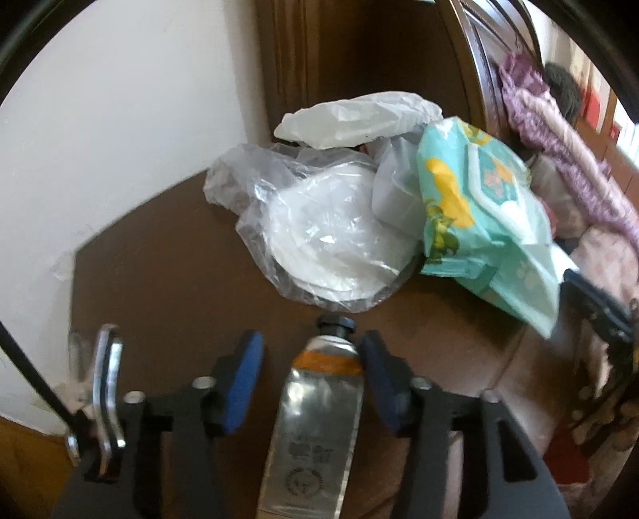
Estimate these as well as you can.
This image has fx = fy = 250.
The depth of pixel (421, 228) is 14.0cm.
The scene depth at pixel (408, 80) is 23.7cm.
The distance between the camera and pixel (354, 472) comes out to 9.4cm.
The estimated distance from pixel (354, 472) to pixel (408, 80) is 40.9cm.
Ranking pixel (142, 188) and pixel (467, 215) by depth, the farther comes out as pixel (142, 188).
Seen from the camera, pixel (259, 285) lies at a depth of 16.1cm.
